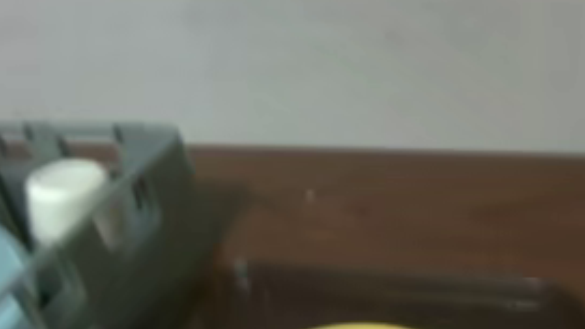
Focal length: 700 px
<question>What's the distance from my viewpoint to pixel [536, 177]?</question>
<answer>I'd say 59.0 cm.</answer>
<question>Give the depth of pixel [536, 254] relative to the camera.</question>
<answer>Roughly 49.6 cm.</answer>
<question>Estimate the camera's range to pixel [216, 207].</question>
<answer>I'd say 65.2 cm.</answer>
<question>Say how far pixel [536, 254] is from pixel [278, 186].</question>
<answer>They're about 26.2 cm apart.</answer>
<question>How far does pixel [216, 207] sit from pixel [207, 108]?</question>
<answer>Roughly 14.1 cm in a straight line.</answer>
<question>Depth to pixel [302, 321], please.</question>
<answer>47.7 cm, roughly.</answer>
